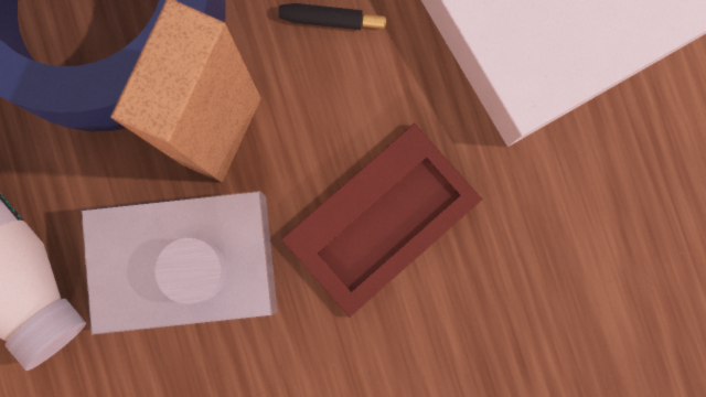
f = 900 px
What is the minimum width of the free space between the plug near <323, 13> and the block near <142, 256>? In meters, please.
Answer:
0.079
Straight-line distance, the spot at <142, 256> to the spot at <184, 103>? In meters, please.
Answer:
0.110
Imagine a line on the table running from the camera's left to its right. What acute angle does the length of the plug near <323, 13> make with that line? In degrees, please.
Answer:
6
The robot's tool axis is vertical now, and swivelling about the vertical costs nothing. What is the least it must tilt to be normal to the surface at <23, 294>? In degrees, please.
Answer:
34
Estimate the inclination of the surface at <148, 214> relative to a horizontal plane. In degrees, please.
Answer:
0
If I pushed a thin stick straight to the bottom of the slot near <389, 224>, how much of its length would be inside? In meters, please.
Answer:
0.005
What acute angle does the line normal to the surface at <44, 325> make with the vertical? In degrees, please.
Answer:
22
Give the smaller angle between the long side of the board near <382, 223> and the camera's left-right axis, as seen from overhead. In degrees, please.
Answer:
41
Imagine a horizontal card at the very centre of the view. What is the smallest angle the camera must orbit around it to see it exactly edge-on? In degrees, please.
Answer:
85
